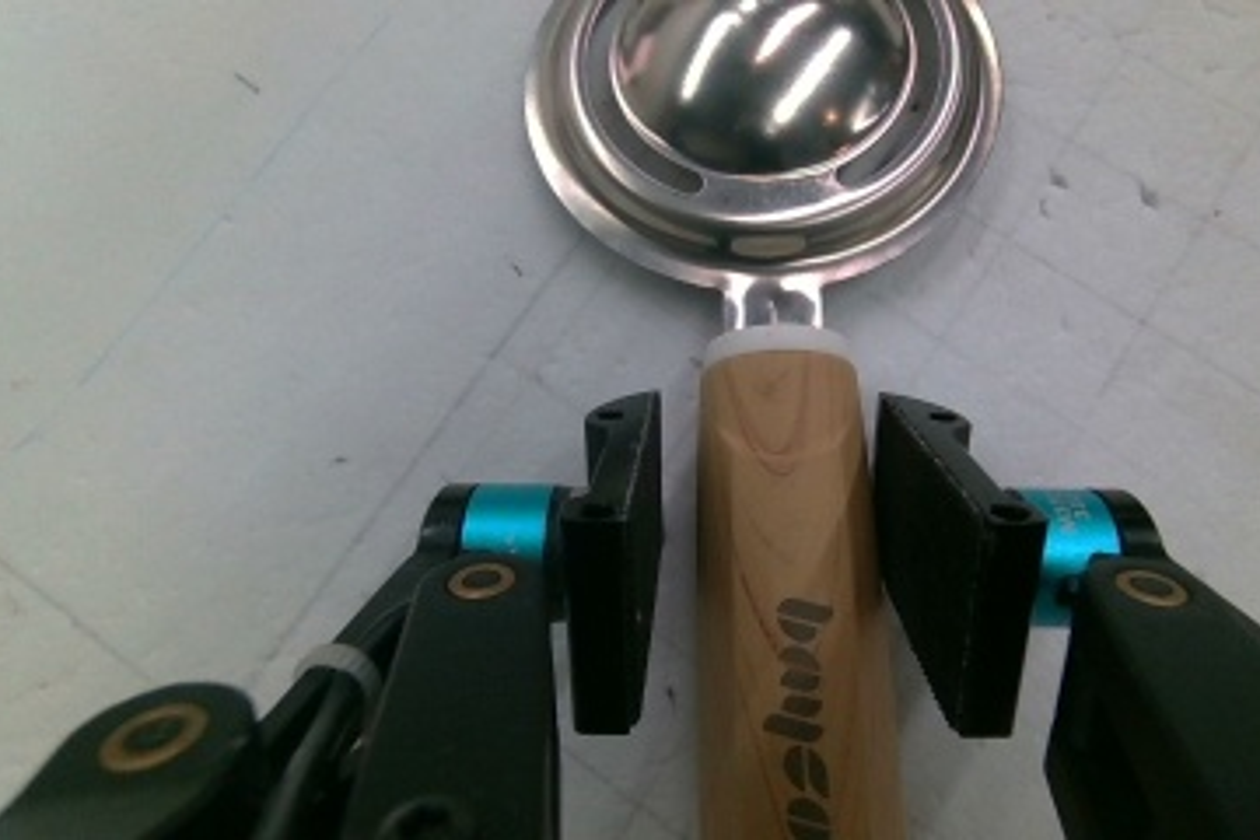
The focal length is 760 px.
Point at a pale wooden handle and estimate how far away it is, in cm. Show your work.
Pixel: (792, 579)
Endpoints: (697, 596), (879, 592)
Size in pixels = sqrt((879 - 697)^2 + (596 - 592)^2) = 182 px
True size ≈ 2.0 cm
Distance from the camera = focal length * true size / size in pixels = 760 * 2.0 / 182 = 8.4 cm
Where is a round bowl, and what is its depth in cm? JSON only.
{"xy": [761, 120], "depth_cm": 10.3}
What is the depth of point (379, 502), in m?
0.111
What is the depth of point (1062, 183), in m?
0.119
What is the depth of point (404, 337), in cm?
11.6
